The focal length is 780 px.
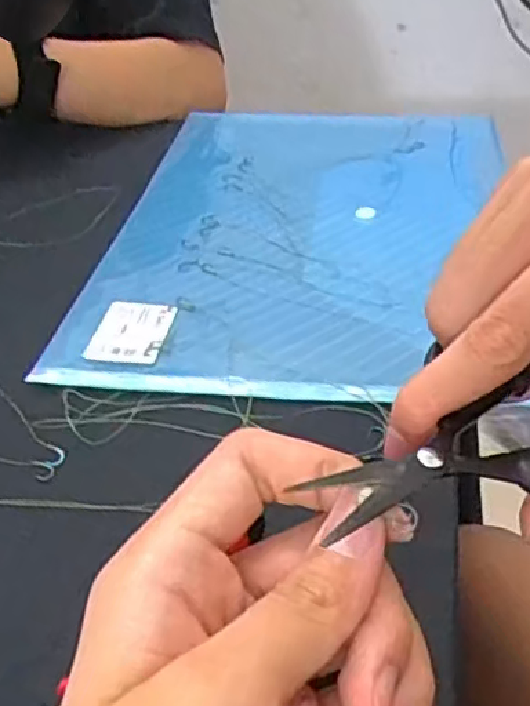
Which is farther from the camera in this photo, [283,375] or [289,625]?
[283,375]

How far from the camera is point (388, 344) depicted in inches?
14.59

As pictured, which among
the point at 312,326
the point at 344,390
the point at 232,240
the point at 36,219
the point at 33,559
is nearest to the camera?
the point at 33,559

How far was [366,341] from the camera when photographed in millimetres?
375

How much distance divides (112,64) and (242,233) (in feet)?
0.745

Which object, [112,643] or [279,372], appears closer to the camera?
[112,643]

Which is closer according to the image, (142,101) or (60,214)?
(60,214)

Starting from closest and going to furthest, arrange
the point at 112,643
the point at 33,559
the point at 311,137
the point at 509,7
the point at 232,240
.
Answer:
the point at 112,643
the point at 33,559
the point at 232,240
the point at 311,137
the point at 509,7

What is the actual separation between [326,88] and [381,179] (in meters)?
1.304

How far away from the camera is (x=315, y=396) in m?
0.345

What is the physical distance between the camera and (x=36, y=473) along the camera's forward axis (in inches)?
12.76

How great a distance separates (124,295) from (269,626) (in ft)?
0.921

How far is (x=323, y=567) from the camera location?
0.179 meters

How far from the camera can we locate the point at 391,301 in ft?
1.314

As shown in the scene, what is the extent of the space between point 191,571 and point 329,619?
0.032 m

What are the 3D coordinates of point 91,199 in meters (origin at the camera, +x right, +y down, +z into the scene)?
(-0.117, -0.104, 0.536)

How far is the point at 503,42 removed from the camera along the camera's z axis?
153.1cm

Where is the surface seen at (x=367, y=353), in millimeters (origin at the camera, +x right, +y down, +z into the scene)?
(48, 0, 366)

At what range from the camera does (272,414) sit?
1.119 ft

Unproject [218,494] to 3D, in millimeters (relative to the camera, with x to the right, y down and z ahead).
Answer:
(-11, 34, 192)

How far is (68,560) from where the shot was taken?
0.940 feet

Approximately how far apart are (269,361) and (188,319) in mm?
59

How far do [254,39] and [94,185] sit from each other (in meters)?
1.238
